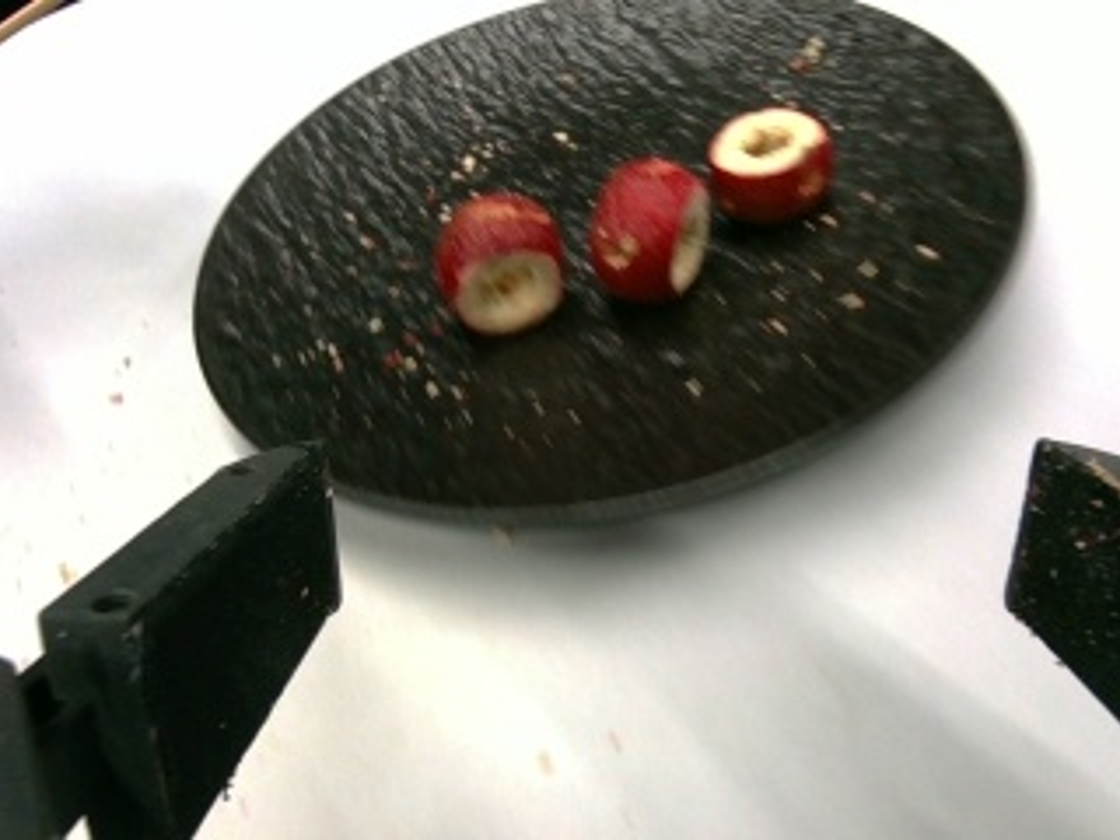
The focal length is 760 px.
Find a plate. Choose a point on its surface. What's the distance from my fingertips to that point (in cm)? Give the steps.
Where the fingertips would meet: at (660, 478), depth ≈ 11.2 cm
Plate: at (386, 435), depth ≈ 16.1 cm
Ahead = object depth - fingertip depth = 16.1 - 11.2 = 4.9 cm
Right of the fingertips ≈ -5.4 cm
Down from the fingertips ≈ -0.5 cm
Distance = √(ahead² + right² + down²) = √(4.9² + (-5.4)² + (-0.5)²) = 7.3 cm
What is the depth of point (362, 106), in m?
0.24
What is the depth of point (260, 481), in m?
0.08
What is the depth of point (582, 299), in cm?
18.7
